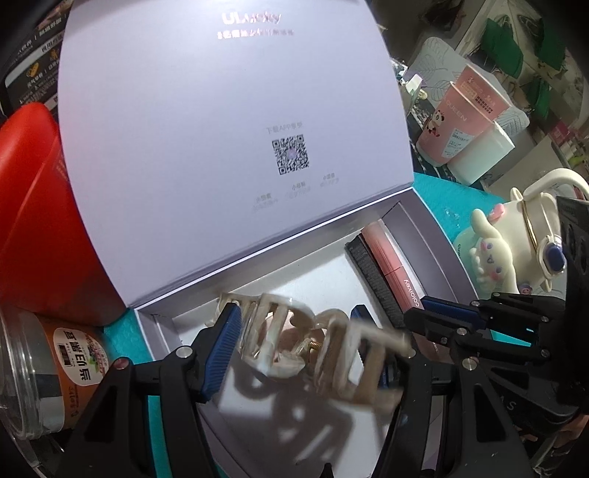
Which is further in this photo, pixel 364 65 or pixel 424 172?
pixel 424 172

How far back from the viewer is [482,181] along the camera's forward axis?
1.105 feet

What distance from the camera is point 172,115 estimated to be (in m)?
0.078

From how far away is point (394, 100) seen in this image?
0.437 ft

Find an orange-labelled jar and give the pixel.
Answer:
(55, 371)

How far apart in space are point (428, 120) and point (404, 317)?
0.465 metres

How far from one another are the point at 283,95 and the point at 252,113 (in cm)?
2.1

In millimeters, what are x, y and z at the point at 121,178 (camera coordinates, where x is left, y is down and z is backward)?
(77, -32, -76)

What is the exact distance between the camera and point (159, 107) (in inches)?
2.90

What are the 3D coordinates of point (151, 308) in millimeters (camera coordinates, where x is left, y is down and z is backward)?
(79, 33, -105)

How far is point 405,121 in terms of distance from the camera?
14.4 cm

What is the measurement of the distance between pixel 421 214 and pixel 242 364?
188 millimetres

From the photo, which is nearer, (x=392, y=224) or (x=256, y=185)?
(x=256, y=185)

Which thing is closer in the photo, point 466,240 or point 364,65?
point 364,65

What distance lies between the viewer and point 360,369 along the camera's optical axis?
159 mm

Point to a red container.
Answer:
(40, 220)

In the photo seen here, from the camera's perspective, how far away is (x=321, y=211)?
131mm

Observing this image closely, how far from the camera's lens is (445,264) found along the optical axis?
167 millimetres

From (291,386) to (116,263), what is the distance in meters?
0.140
